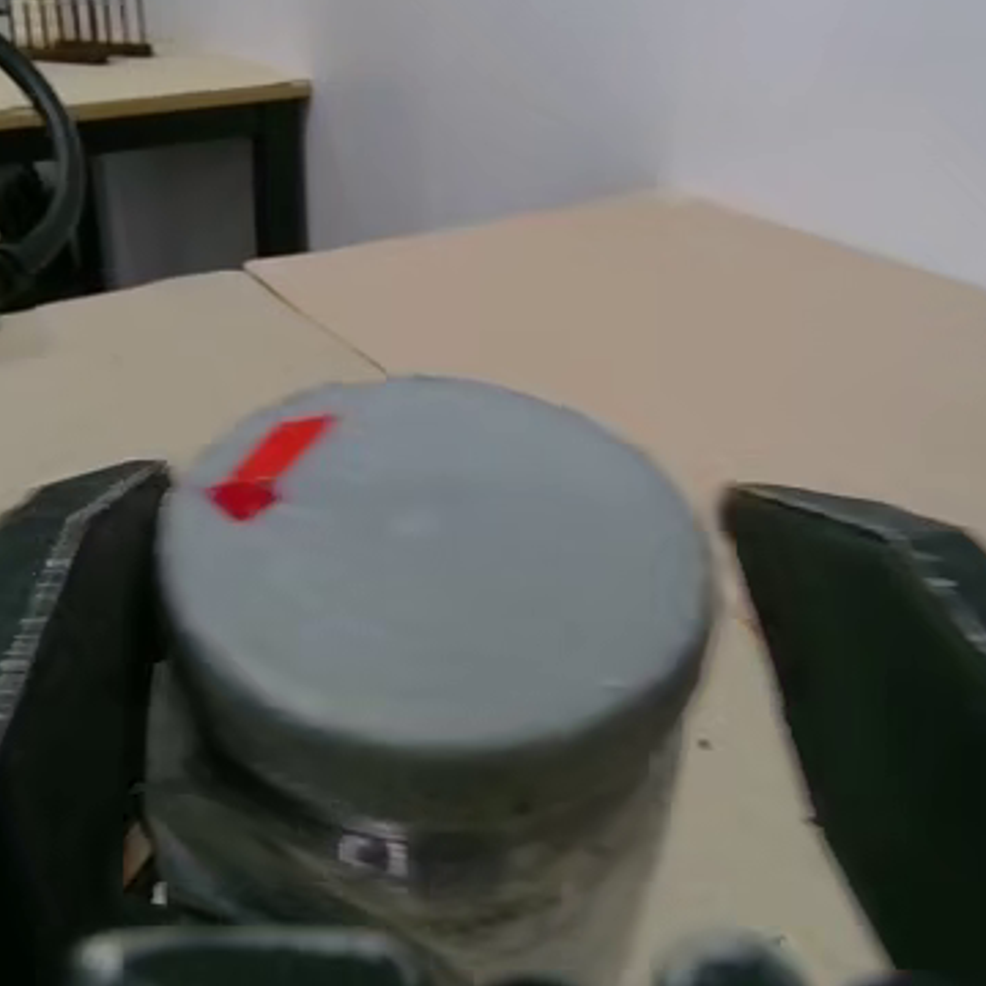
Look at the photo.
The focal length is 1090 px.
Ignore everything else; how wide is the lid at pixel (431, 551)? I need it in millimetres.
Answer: 42
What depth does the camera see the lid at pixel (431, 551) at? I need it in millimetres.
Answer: 85
